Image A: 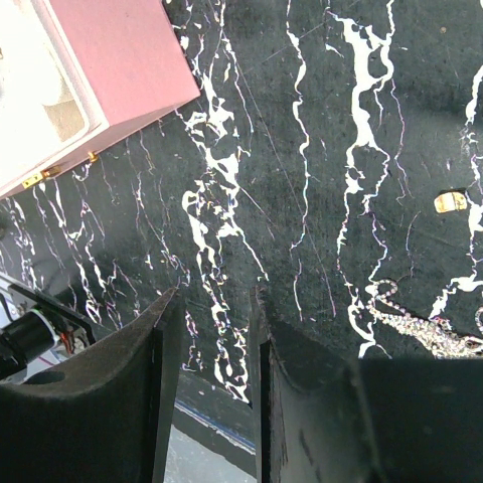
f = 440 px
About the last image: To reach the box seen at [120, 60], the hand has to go left.
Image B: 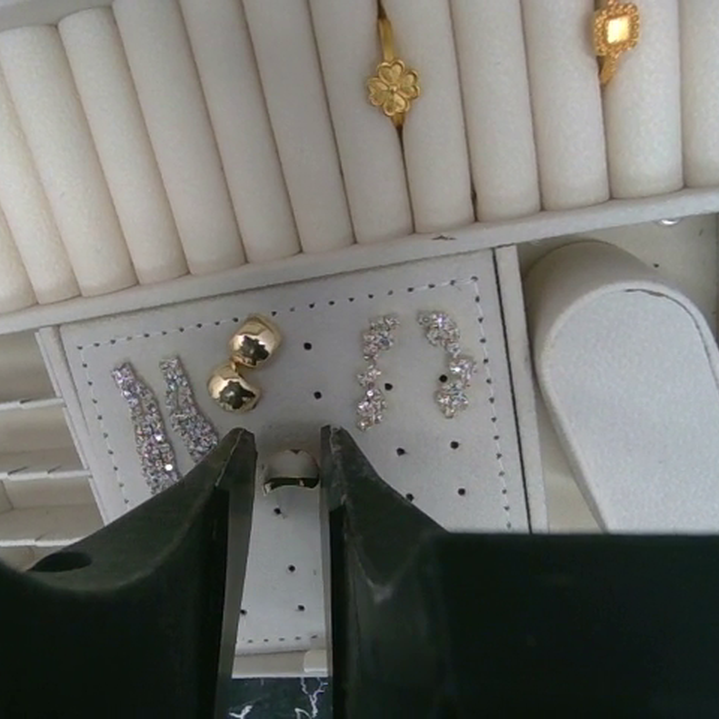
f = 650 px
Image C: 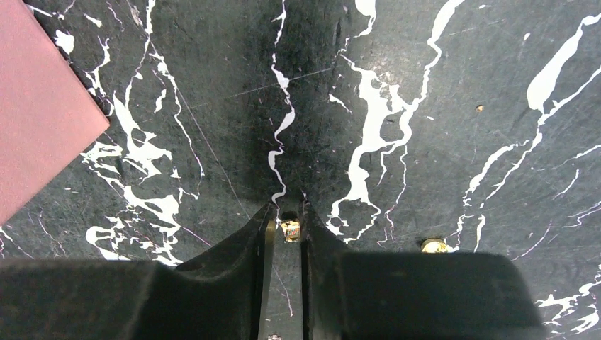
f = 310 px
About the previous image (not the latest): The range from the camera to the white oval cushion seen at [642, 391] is 12.6 centimetres.
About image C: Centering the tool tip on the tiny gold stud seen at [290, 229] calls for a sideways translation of 0.3 centimetres right.
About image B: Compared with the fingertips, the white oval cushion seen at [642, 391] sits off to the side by 7.1 centimetres right.
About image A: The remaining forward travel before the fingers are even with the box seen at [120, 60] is 15.0 centimetres.
